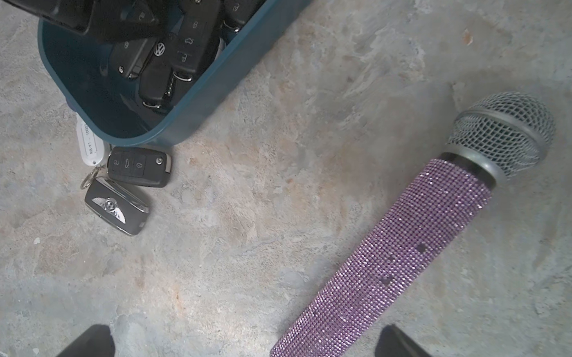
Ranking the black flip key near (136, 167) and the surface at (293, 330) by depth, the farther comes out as the black flip key near (136, 167).
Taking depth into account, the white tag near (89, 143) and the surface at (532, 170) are 38.4 centimetres apart.
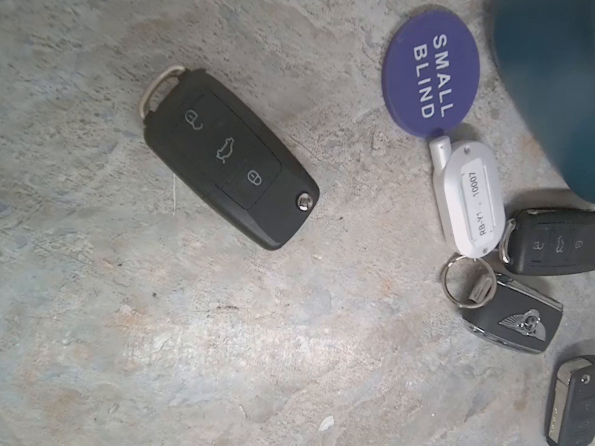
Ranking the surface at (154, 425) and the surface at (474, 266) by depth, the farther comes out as the surface at (474, 266).
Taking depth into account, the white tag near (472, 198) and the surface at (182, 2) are 13.8 centimetres apart.
